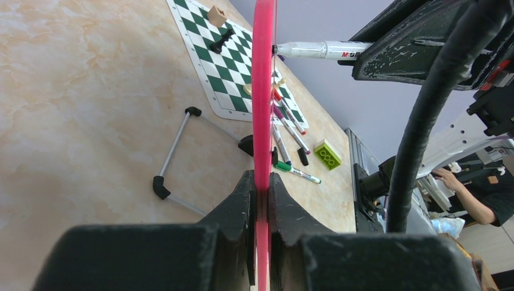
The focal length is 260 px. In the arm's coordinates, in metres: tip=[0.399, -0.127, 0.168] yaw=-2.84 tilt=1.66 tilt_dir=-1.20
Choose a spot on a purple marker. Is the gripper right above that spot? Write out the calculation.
Purple marker: at (279, 114)
Where the gripper would land: (149, 263)
Gap right in the image ~ 0.178 m
Gap up in the image ~ 0.371 m
Image right, in the arm's axes = (cos(yaw), sin(yaw)) = (cos(-2.84), sin(-2.84)) = (-0.955, -0.297)
Image up, in the arm's axes = (-sin(yaw), cos(yaw)) = (0.297, -0.955)
Move = gap right * image right + gap up * image up = 0.178 * (-0.955, -0.297) + 0.371 * (0.297, -0.955) = (-0.060, -0.407) m
Target = tip + move = (0.399, -0.127) + (-0.060, -0.407) = (0.339, -0.534) m
Distance to move = sqrt((-0.060)**2 + (-0.407)**2) = 0.411 m
Lined up (within 0.02 m)? 0.411 >= 0.02, so no
